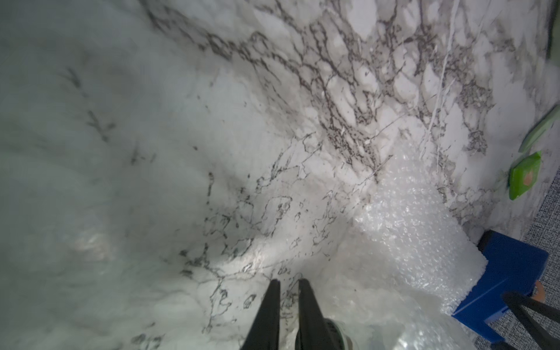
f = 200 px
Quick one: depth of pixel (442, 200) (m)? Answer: 0.211
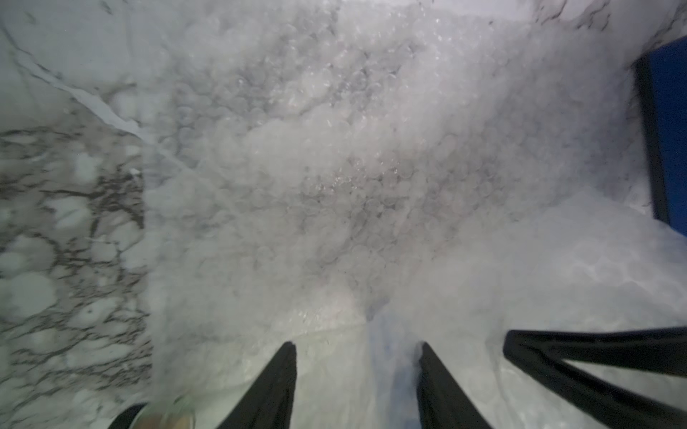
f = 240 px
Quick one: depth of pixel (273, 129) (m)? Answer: 0.133
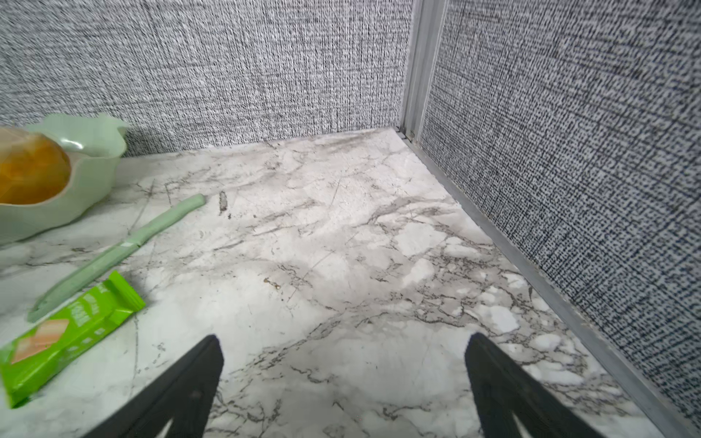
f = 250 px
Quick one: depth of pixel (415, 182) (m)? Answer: 0.342
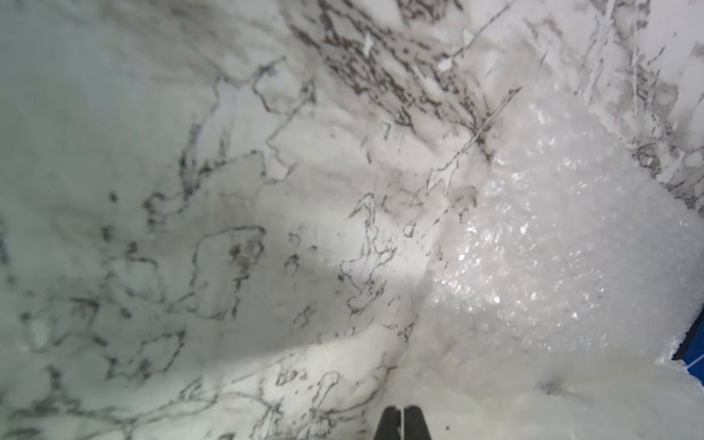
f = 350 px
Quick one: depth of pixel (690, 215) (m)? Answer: 0.204
